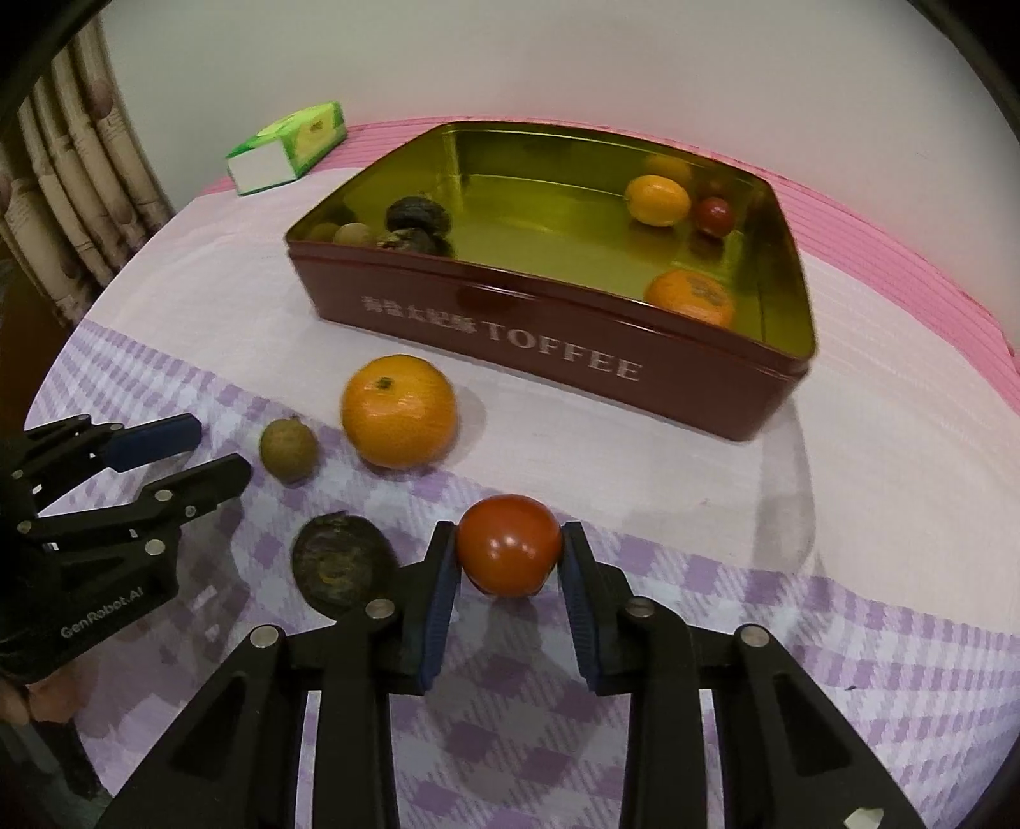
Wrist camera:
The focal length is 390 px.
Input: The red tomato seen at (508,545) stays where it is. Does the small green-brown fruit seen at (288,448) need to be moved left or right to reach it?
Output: right
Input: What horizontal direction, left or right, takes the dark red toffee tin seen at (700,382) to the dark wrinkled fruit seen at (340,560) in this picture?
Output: left
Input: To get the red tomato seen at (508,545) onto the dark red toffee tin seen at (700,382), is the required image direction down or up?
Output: up
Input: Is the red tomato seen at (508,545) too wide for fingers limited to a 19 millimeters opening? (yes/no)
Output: Yes.
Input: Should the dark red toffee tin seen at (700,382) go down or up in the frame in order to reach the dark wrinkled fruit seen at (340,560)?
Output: down
